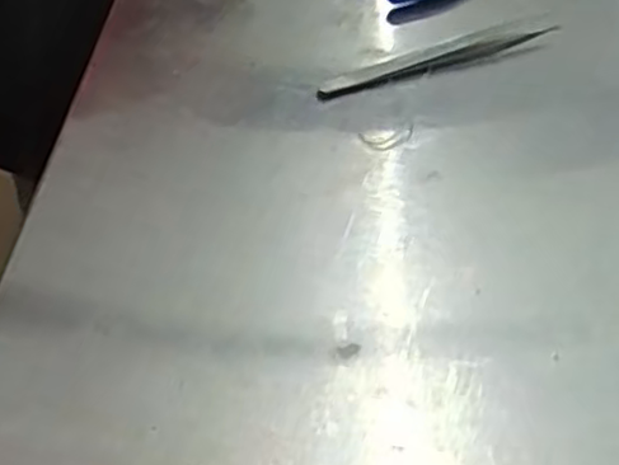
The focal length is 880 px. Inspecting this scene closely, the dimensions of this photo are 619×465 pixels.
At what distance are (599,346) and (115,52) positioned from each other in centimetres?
35.9

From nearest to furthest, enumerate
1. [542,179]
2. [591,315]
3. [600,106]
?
[600,106] → [542,179] → [591,315]

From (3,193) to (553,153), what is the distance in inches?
39.32

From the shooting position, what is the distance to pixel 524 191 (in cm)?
52.5

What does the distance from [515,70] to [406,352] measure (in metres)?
0.197

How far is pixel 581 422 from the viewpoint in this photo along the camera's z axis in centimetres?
61.3

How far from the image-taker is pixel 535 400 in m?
0.614

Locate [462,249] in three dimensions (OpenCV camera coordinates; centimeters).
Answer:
(9.6, 1.1, 56.3)

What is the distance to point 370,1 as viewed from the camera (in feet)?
1.585

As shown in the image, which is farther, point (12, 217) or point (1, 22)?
point (12, 217)

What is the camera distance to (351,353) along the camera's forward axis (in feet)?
1.045

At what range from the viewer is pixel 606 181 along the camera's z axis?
19.93 inches

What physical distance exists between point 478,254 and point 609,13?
176 millimetres

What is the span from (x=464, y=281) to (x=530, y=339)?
6.2cm

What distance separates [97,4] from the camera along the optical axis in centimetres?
70.1

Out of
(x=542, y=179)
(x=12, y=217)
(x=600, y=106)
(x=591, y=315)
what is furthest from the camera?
(x=12, y=217)

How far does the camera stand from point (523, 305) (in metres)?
0.580

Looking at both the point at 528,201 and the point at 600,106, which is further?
the point at 528,201

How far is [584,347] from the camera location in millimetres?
587

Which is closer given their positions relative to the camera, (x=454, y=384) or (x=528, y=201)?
(x=454, y=384)

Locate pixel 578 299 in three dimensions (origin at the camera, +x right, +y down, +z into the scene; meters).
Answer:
(0.171, 0.042, 0.568)

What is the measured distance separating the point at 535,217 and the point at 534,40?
0.128m

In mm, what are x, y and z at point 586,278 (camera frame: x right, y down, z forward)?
(172, 29, 558)
